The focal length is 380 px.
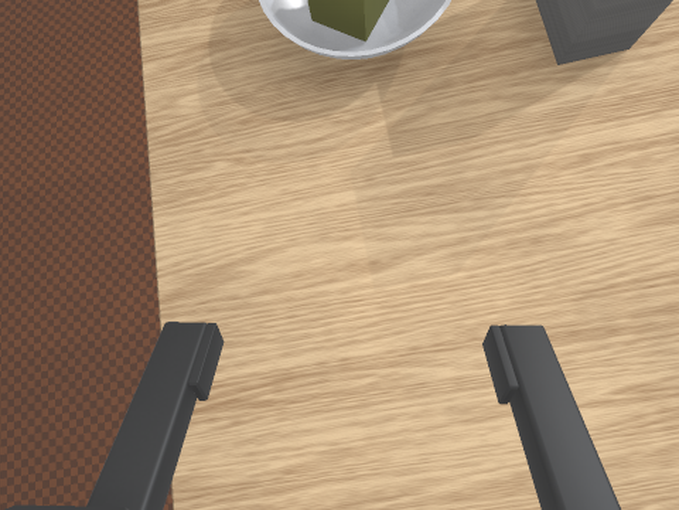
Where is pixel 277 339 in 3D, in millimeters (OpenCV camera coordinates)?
(-36, 51, 228)

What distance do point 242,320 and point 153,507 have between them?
160mm

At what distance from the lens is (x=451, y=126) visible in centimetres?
24.1

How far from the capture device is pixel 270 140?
9.94 inches

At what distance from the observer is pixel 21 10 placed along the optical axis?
53.01 inches

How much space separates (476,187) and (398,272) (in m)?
0.071

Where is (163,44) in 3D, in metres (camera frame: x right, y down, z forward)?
(-0.126, -0.151, 0.276)

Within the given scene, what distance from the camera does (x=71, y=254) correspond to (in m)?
1.155

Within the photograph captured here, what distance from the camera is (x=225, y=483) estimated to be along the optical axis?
21.6cm

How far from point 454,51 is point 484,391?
0.702 feet

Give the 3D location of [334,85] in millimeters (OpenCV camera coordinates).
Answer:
(-3, -113, 255)

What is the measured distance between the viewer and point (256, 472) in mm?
216

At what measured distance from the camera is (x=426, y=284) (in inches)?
8.85

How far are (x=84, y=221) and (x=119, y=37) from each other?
635 mm

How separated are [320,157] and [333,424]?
0.531ft

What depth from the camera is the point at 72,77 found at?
127.2 centimetres

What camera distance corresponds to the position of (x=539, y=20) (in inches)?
9.76
